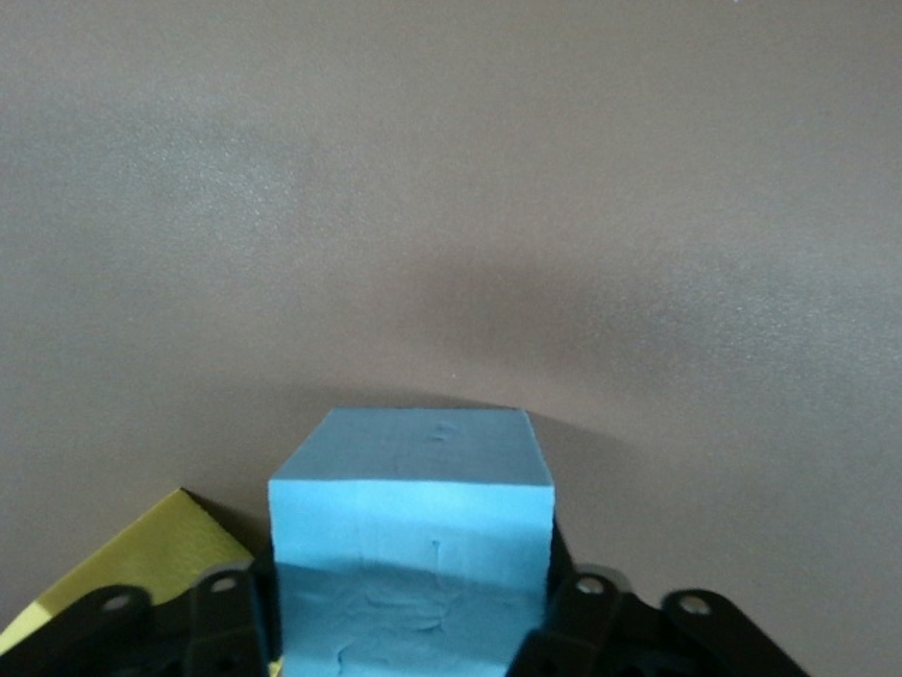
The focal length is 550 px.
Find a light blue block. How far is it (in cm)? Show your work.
Pixel: (412, 514)
Edge pixels: (274, 543), (548, 543)
Apparent span = 548 − 274 = 274 px
True span ≈ 5.9 cm
Distance from the camera = focal length × true span / apparent span = 550 × 5.9 / 274 = 11.8 cm
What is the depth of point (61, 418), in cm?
17.8
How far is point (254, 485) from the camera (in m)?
0.180
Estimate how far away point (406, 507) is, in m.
0.116
